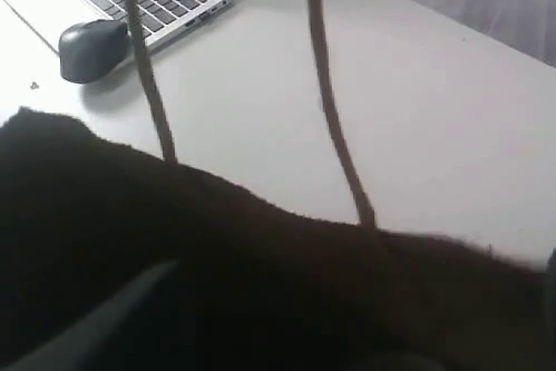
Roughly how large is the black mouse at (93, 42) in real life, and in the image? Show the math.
True span ≈ 6.8 cm
Opposite edges: (92, 21), (96, 79)
Span in pixels = √((96 - 92)² + (79 - 21)²) = 58 px
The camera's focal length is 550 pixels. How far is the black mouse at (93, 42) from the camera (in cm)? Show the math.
Depth = focal length · true span / span in pixels = 550 · 6.8 / 58 = 64.5 cm
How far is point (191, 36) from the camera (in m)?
0.686
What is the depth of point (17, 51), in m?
0.705
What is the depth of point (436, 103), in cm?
54.8
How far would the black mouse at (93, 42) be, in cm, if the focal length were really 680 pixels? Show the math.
Depth = focal length · true span / span in pixels = 680 · 6.8 / 58 = 79.7 cm
